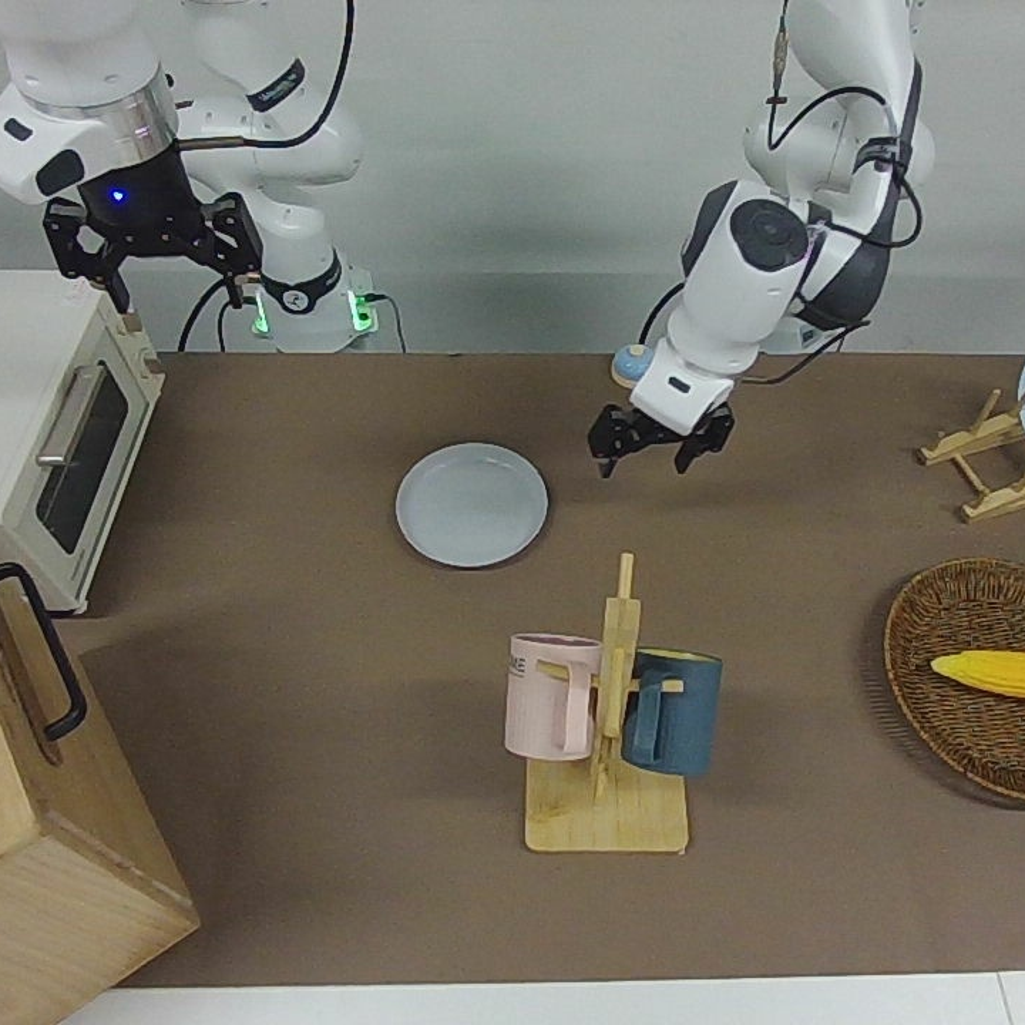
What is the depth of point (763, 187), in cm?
77.0
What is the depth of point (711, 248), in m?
0.724
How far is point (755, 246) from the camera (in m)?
0.691
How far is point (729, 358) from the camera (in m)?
0.773
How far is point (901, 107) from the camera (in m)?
0.784
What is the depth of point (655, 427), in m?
0.896
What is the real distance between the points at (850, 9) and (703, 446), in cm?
42.8
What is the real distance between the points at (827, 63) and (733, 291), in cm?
26.9
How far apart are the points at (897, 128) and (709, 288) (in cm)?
24.5
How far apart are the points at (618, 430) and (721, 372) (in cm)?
13.7
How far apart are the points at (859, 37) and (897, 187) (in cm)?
13.4
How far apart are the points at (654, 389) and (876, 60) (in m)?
0.352
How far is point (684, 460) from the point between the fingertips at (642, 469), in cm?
4.8
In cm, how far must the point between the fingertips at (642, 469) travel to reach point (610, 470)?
5.2
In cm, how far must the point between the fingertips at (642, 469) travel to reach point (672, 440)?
6.9
